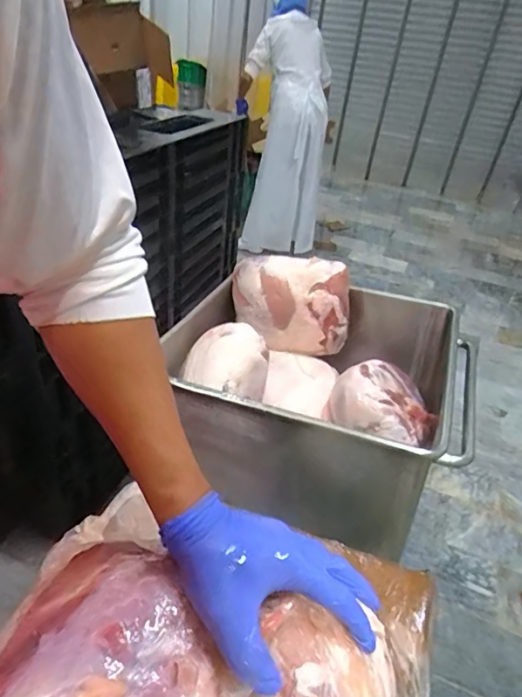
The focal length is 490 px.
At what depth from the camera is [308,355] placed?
1.363m

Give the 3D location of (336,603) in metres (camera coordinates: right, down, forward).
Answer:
(0.057, 0.192, 0.366)

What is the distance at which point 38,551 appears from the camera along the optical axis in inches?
53.20

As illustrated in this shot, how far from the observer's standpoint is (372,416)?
107.4 centimetres

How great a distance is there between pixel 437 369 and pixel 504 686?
778mm

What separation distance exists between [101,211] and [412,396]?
100.1 centimetres

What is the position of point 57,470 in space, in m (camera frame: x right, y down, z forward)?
(-0.491, 0.293, 1.171)

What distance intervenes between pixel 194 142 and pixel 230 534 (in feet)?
5.266

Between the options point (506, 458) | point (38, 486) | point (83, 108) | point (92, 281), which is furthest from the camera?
point (506, 458)

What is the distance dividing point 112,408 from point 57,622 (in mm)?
153

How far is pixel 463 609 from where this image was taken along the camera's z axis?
130.4 centimetres

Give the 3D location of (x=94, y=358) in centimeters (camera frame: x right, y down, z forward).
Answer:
(-12.7, 0.8, 37.3)

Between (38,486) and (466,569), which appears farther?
(466,569)

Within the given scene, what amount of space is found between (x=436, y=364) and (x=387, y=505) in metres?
0.596

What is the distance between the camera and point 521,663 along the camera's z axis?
1188mm

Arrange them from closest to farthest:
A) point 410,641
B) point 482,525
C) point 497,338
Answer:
point 410,641 < point 482,525 < point 497,338

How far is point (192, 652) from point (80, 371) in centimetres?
21.7

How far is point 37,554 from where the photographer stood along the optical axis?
53.01 inches

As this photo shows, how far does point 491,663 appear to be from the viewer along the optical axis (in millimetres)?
1192

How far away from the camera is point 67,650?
0.324m

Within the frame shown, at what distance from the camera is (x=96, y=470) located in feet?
4.430

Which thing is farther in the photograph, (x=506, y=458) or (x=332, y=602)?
(x=506, y=458)

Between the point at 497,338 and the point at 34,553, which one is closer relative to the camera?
the point at 34,553
